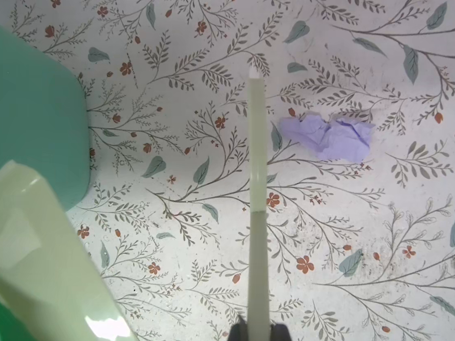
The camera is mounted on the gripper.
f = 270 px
<question>From this photo, how wide is the lilac scrap, in cm?</question>
<answer>Roughly 4.0 cm.</answer>
<question>Estimate the physical length of the lilac scrap from the picture. (Unit: cm)</question>
<answer>Roughly 9.6 cm.</answer>
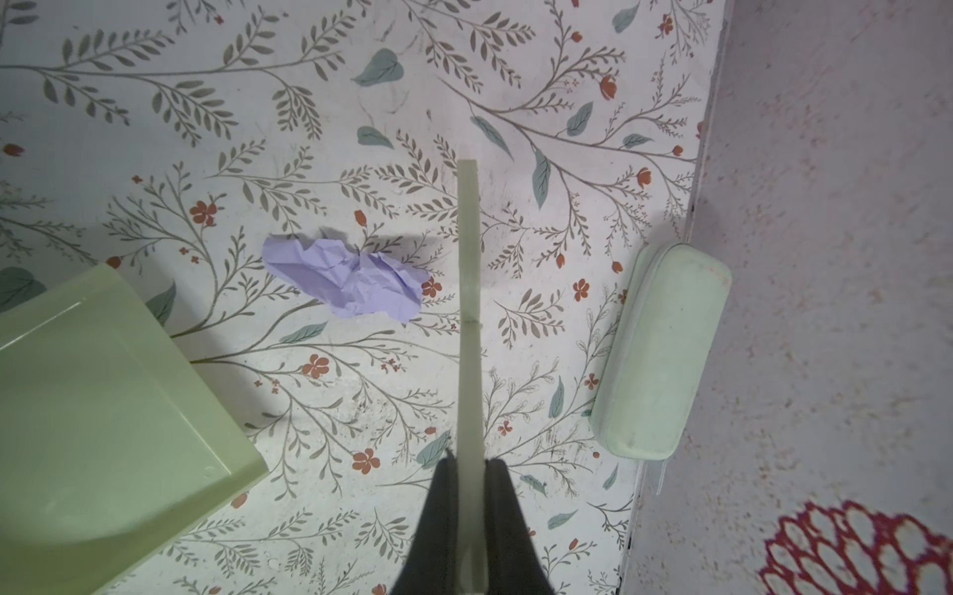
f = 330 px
<question>From this photo, how wide is the lilac paper scrap, in cm?</question>
<answer>Roughly 3.7 cm.</answer>
